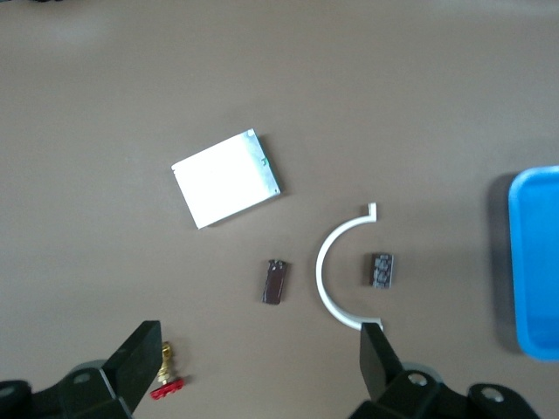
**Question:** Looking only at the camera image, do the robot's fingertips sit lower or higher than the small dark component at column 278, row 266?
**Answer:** lower

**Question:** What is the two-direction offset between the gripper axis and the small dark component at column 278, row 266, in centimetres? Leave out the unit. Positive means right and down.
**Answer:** (0.4, 4.4)

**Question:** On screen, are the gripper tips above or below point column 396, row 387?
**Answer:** above

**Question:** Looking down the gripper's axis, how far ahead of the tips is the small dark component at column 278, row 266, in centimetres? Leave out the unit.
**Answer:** 32.7

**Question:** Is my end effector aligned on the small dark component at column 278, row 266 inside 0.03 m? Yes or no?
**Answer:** no

